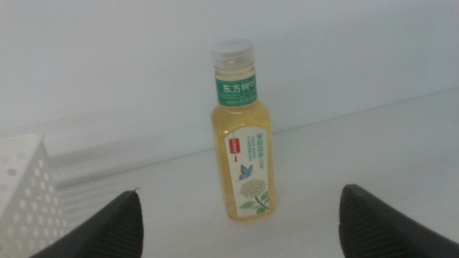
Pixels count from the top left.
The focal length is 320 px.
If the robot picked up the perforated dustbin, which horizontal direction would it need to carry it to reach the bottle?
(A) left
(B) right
(B) right
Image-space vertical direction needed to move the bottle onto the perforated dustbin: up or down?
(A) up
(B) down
(B) down
